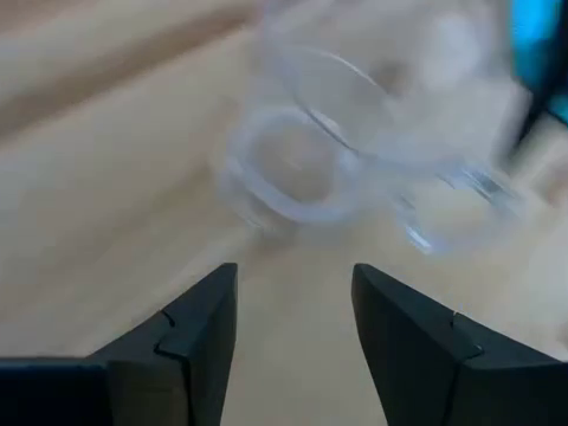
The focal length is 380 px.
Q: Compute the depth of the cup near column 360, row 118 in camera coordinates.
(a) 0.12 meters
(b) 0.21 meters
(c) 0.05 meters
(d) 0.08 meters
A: b
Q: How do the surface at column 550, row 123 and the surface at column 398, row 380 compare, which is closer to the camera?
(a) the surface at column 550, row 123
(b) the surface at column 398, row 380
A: b
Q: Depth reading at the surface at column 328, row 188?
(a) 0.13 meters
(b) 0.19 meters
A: b
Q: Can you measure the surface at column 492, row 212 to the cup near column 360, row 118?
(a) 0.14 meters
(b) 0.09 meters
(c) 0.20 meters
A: b
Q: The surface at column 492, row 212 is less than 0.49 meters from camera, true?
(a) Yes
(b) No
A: a
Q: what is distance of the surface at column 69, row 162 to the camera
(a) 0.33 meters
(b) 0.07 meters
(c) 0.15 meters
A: c
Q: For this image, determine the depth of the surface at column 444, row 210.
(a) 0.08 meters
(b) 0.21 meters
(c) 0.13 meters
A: b
